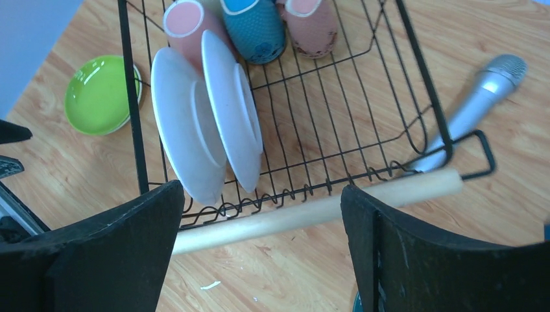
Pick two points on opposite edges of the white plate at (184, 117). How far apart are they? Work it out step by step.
True span ≈ 18.2 cm
Opposite edges: (164, 47), (209, 204)
Span in pixels = √((209 − 164)² + (204 − 47)²) = 163 px
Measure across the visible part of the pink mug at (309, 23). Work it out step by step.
True span ≈ 6.2 cm
Opposite edges: (289, 32), (334, 14)
Span in pixels = √((334 − 289)² + (32 − 14)²) = 48 px
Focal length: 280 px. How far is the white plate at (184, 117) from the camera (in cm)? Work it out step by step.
Depth = focal length × true span / span in pixels = 280 × 18.2 / 163 = 31.3 cm
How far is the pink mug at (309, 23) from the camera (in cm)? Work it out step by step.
Depth = focal length × true span / span in pixels = 280 × 6.2 / 48 = 36.2 cm
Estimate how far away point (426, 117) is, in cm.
39.1
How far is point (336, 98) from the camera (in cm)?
41.9
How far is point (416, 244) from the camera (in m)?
0.070
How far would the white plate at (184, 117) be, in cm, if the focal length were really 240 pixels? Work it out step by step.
Depth = focal length × true span / span in pixels = 240 × 18.2 / 163 = 26.8 cm
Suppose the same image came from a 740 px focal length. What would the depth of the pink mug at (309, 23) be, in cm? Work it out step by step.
Depth = focal length × true span / span in pixels = 740 × 6.2 / 48 = 95.6 cm
